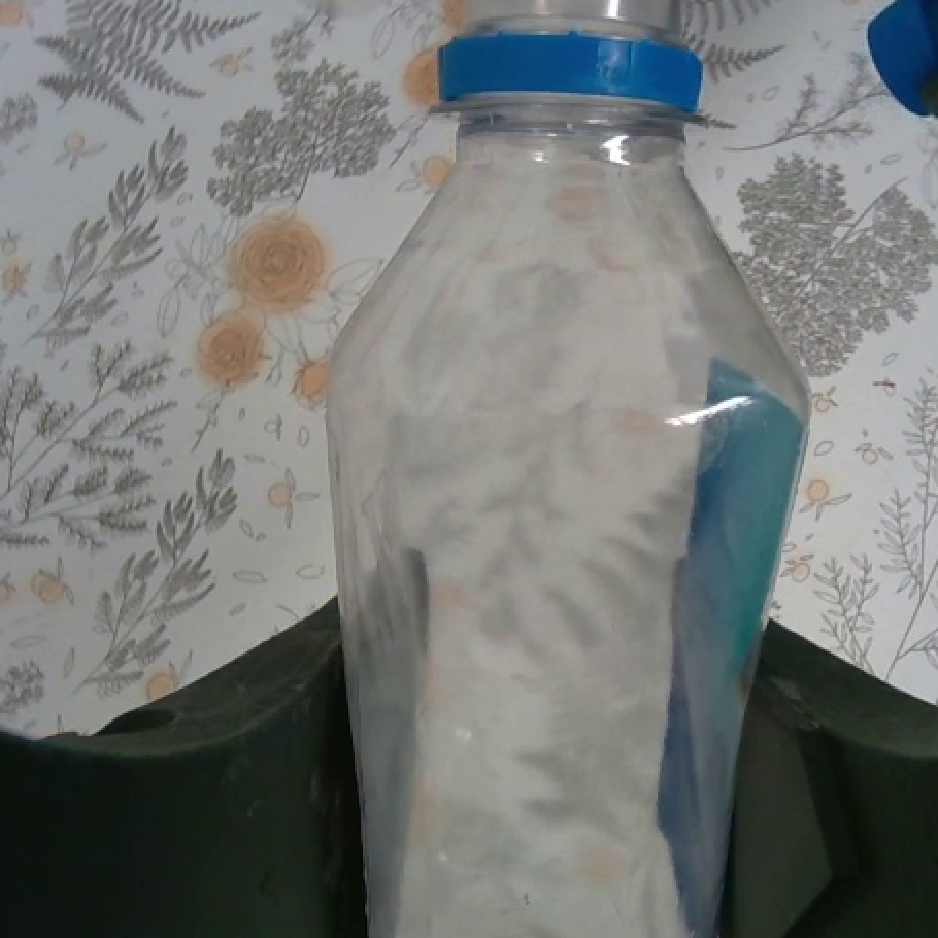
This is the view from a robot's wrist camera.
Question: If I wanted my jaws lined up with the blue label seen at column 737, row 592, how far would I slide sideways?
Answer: Right 2.0cm.

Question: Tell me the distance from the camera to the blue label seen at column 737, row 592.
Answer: 8.7cm.

